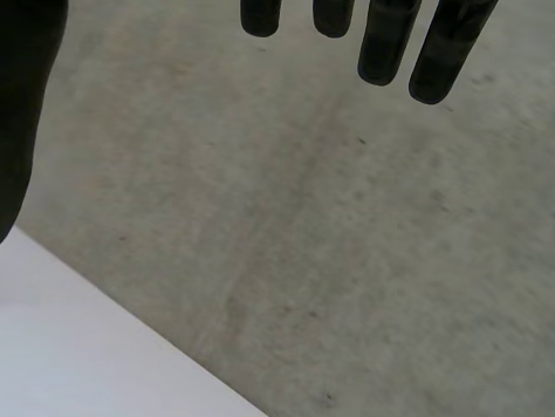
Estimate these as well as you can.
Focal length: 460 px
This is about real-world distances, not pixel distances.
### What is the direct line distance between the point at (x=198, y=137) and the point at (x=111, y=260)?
0.263 m

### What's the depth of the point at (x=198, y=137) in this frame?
0.751 m

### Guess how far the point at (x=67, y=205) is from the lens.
0.817 m

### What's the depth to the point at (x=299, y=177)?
0.701 m

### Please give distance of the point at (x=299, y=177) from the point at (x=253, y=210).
0.087 m

